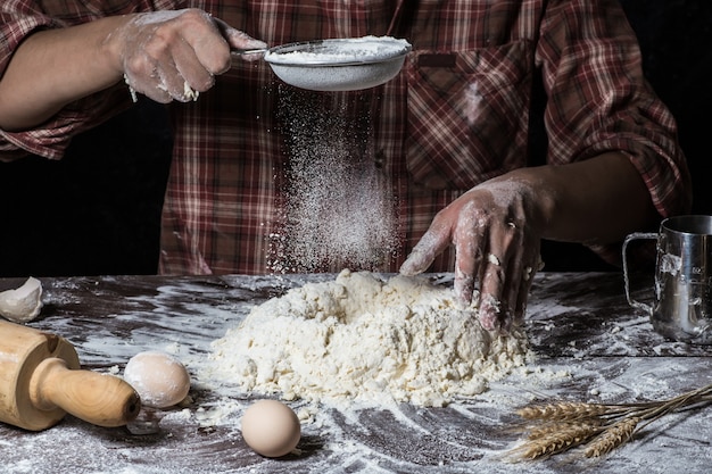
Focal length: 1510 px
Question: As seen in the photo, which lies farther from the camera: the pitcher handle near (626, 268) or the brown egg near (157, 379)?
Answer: It's the pitcher handle.

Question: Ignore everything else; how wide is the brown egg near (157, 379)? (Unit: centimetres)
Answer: Approximately 4 cm.

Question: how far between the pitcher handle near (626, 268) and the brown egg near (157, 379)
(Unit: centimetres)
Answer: ~47 cm

